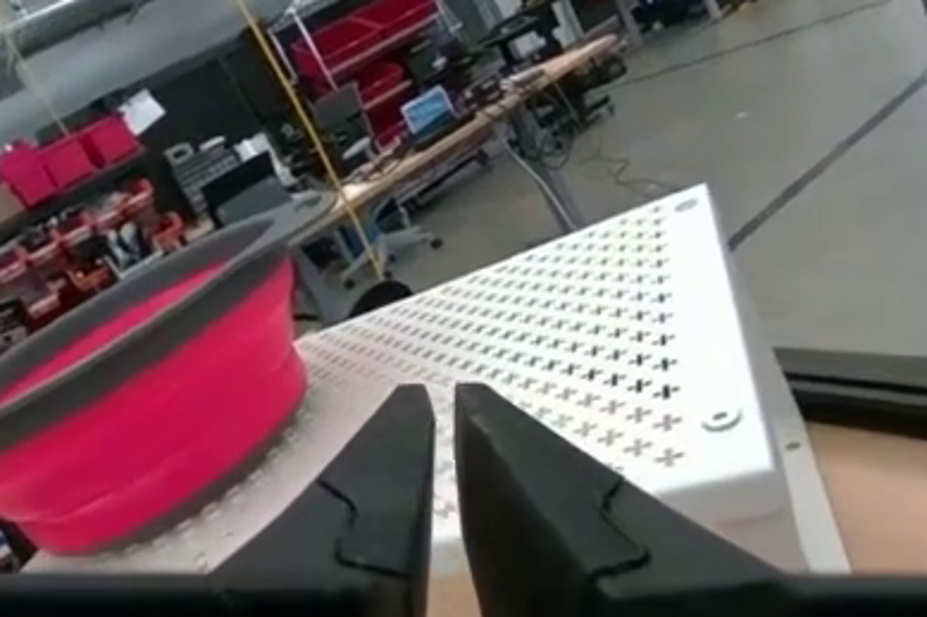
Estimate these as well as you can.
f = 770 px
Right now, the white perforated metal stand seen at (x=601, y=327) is 7.3 inches from the gripper tips.
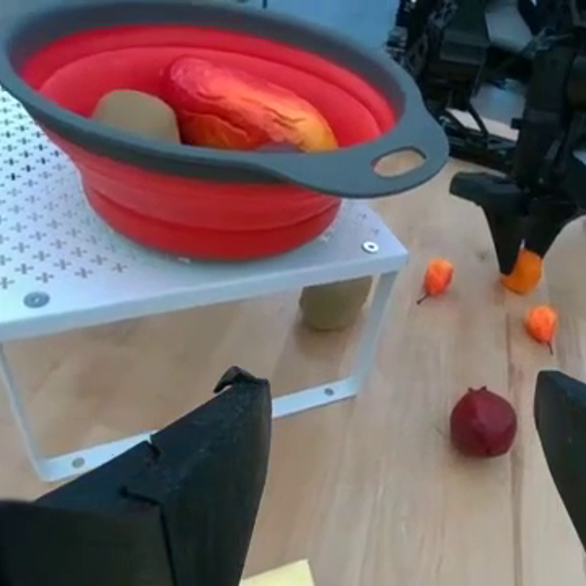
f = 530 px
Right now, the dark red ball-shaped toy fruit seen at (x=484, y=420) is 10.6 inches from the gripper tips.
